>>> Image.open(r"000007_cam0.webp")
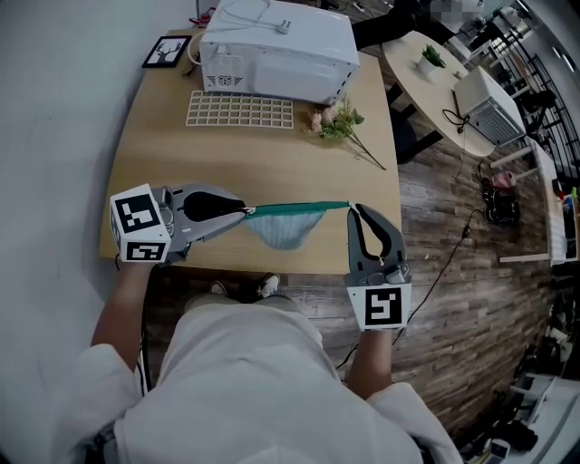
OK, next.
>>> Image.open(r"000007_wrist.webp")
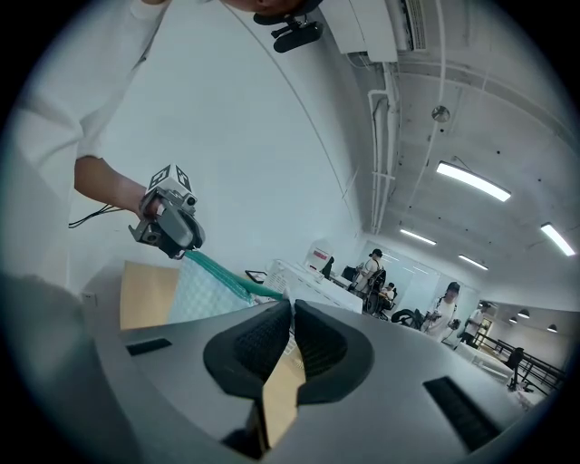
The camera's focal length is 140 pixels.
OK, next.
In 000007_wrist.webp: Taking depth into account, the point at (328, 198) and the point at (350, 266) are 14.0 ft apart.
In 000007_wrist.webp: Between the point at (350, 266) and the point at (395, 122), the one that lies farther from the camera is the point at (350, 266).
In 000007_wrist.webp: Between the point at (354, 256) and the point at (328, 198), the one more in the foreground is the point at (328, 198).
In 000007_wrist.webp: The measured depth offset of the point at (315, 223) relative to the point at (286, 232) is 1.4 ft.
